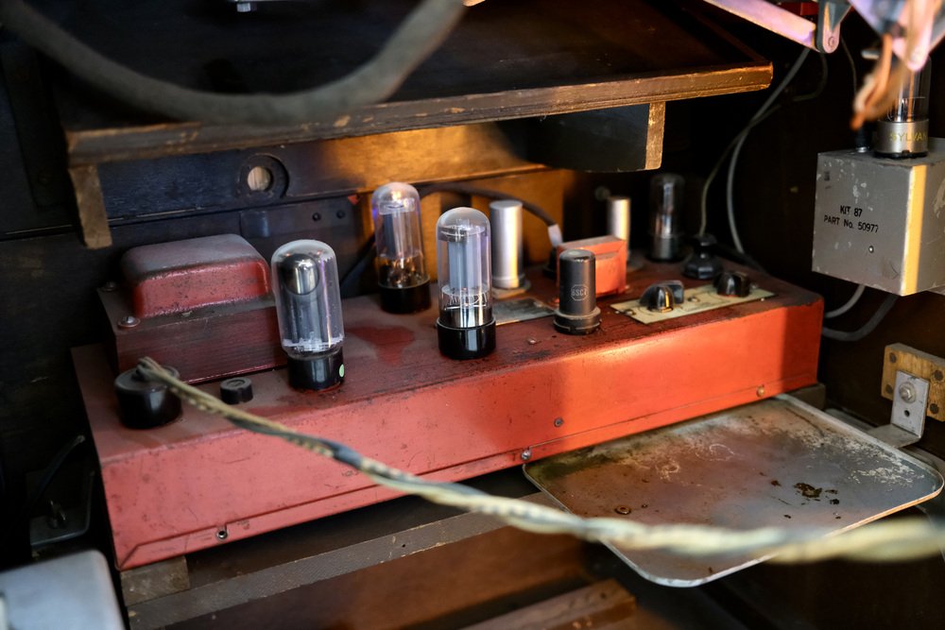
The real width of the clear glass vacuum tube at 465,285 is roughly 2.8 centimetres.
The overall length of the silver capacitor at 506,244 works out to 5.8 centimetres.
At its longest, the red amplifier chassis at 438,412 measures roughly 42.1 centimetres.
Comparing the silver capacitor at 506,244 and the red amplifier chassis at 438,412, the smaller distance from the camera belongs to the red amplifier chassis.
